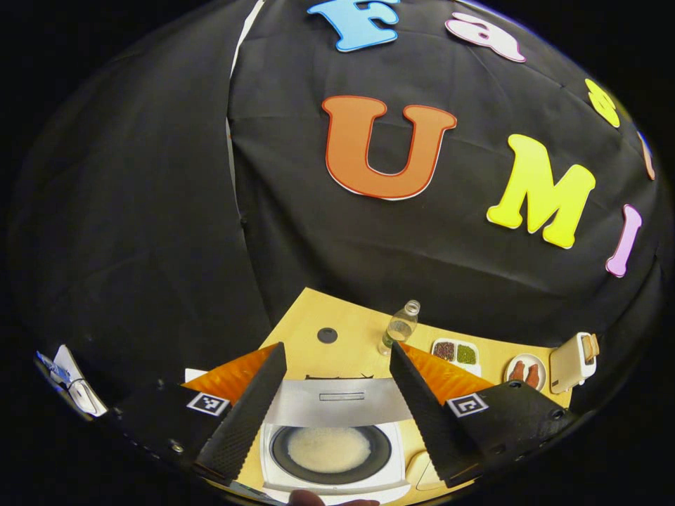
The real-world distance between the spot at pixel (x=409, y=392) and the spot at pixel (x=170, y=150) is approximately 25.8 inches.
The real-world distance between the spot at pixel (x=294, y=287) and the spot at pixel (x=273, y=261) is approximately 5.4 inches.
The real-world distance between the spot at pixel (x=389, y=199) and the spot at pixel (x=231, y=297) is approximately 25.6 inches.
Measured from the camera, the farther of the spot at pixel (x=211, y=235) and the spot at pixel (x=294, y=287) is the spot at pixel (x=294, y=287).
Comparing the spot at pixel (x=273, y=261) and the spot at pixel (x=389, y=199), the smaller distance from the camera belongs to the spot at pixel (x=389, y=199).
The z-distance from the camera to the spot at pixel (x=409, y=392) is 3.9 inches.
